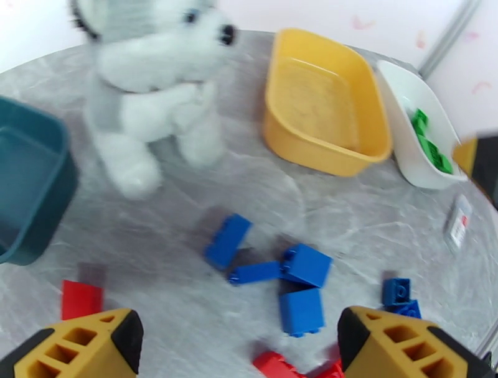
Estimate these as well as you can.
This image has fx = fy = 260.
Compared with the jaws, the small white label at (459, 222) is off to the right.
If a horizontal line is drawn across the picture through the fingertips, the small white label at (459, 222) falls above it.
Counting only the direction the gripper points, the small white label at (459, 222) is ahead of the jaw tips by 7.8 in.
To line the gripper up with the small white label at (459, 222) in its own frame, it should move 14.3 in right and 4.0 in down.
